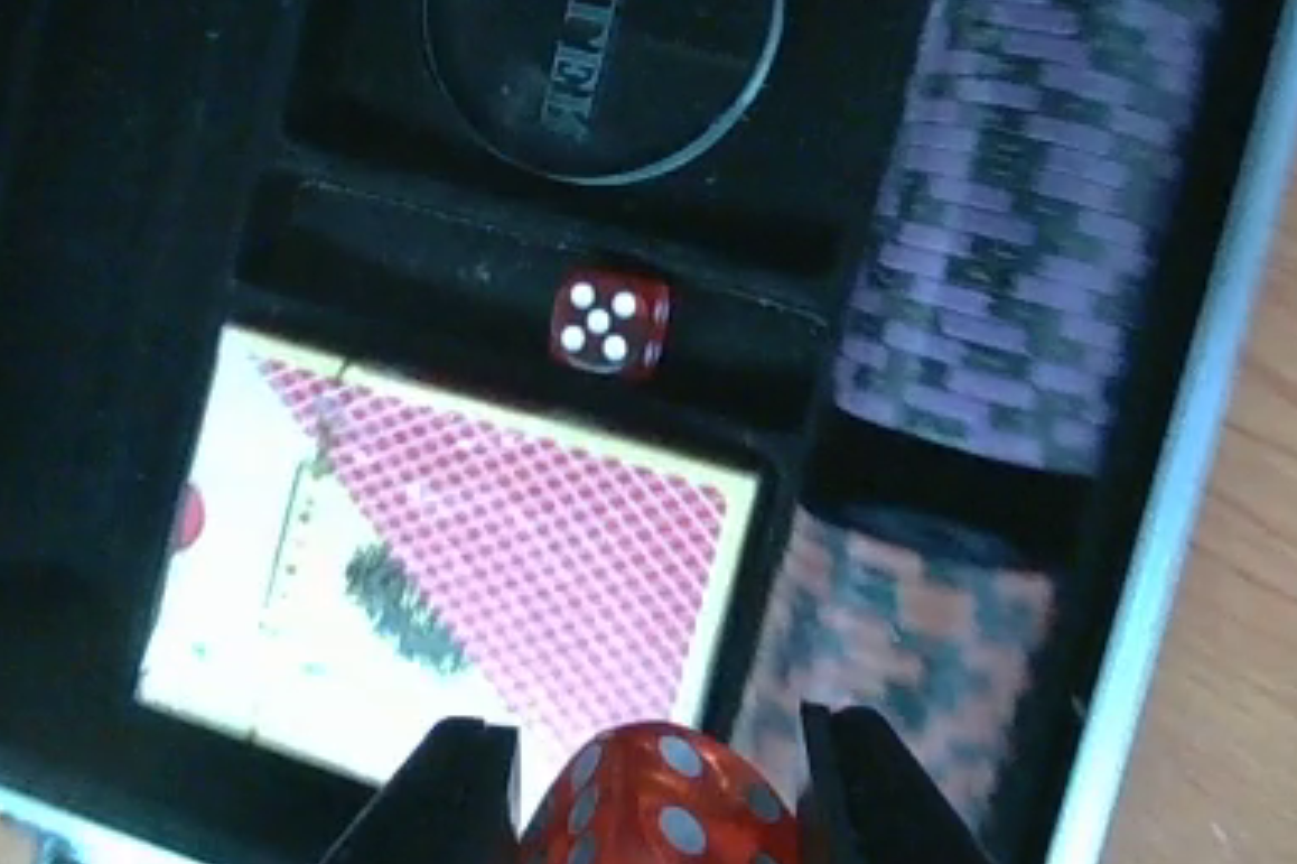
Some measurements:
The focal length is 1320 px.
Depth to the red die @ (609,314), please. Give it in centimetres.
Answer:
The z-distance from the camera to the red die @ (609,314) is 20.6 cm.
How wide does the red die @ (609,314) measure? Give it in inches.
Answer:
The red die @ (609,314) has a width of 0.7 in.
